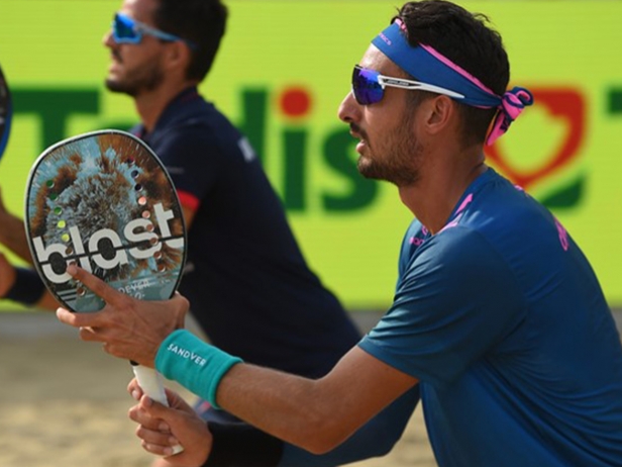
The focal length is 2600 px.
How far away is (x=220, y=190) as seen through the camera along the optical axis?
735 cm

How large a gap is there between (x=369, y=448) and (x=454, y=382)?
78 centimetres

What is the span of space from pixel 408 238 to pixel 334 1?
11024mm

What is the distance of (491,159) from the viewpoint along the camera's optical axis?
1633cm

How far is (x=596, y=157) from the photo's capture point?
1646 cm

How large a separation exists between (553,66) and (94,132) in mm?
11684

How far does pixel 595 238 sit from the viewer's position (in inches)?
647

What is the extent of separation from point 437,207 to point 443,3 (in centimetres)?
39

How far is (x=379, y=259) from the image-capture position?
53.7 feet

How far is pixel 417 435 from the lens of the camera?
516 inches

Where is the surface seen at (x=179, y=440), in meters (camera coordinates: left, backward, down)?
(0.25, -4.98, 0.40)

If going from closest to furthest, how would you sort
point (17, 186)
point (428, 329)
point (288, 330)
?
point (428, 329) < point (288, 330) < point (17, 186)

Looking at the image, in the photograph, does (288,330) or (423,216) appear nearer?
(423,216)

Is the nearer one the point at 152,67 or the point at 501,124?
the point at 501,124

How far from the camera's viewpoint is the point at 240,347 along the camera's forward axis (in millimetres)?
7494

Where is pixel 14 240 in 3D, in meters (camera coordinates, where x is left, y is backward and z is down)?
(0.84, -7.33, 0.02)

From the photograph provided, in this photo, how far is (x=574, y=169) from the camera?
649 inches

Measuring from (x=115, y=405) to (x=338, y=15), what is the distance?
336cm

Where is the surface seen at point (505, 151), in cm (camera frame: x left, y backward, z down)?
(-122, -1639, -52)

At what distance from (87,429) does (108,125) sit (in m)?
3.36

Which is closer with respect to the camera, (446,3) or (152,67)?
(446,3)

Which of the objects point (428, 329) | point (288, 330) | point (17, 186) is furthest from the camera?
point (17, 186)

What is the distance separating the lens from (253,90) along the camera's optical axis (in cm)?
1627
